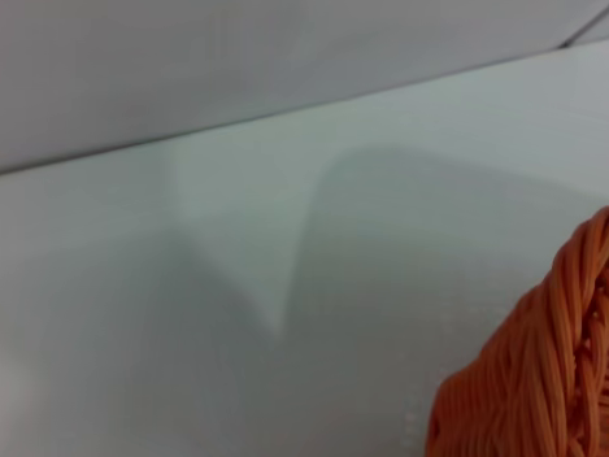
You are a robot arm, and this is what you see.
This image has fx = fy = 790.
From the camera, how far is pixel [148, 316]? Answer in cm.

26.7

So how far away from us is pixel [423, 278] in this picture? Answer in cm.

29.4

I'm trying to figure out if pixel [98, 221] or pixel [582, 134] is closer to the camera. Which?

pixel [98, 221]

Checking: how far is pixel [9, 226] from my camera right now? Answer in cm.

26.2

